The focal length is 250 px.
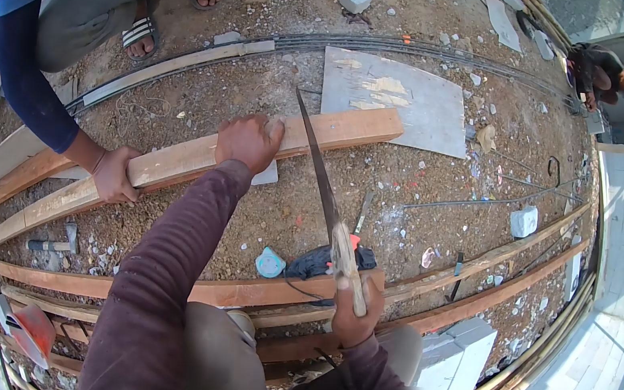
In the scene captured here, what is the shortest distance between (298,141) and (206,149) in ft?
0.557

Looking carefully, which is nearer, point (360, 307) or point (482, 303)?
point (360, 307)

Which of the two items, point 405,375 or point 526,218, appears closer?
point 405,375

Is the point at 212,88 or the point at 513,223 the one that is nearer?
the point at 212,88

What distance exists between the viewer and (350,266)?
33.4 centimetres

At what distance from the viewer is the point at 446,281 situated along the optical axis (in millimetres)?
654

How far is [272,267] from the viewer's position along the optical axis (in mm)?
577

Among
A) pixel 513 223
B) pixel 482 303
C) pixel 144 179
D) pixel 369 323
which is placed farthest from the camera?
pixel 513 223

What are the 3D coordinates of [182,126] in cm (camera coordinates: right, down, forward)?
(-32.9, -17.6, 54.9)

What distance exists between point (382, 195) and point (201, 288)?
537 millimetres

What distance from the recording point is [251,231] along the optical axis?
59.8 cm

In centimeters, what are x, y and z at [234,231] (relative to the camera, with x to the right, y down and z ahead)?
(-19.1, 8.9, 58.7)

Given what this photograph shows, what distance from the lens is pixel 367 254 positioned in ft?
2.057

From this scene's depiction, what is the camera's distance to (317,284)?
59.1 centimetres

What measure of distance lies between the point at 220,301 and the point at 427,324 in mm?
624

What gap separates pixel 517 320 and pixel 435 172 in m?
1.106

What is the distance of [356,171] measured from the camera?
2.092 ft

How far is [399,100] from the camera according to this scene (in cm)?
63.6

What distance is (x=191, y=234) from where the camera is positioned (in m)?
0.247

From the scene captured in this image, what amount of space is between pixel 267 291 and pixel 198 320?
0.352 m

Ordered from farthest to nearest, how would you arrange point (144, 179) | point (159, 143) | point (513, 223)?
point (513, 223) → point (159, 143) → point (144, 179)

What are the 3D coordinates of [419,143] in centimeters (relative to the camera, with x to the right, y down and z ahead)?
(31.2, -15.1, 65.9)

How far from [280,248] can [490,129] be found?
84.1 cm
